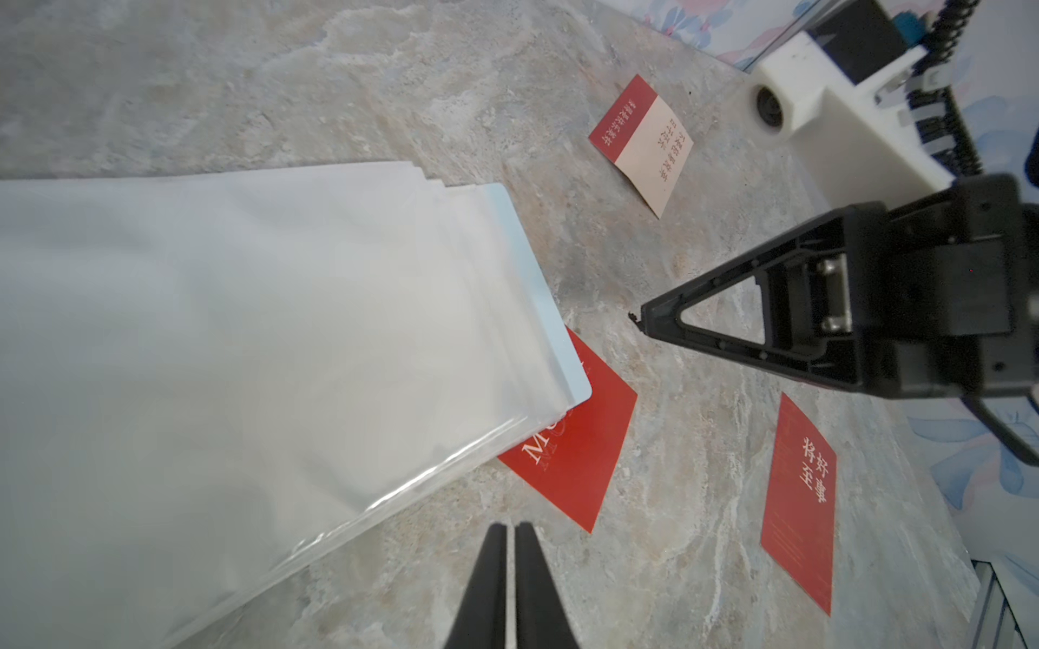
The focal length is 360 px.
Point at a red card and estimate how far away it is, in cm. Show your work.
Pixel: (564, 461)
Endpoints: (544, 495), (613, 372)
Size in pixels = √((613 - 544)² + (495 - 372)²) = 141 px
Real size ≈ 9.0 cm
Distance = focal length · real size / size in pixels = 360 · 9.0 / 141 = 23.0 cm
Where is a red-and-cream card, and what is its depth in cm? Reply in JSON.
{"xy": [640, 136], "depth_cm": 34.7}
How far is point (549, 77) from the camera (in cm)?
30.8
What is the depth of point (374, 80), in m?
0.220
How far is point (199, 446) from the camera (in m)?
0.127
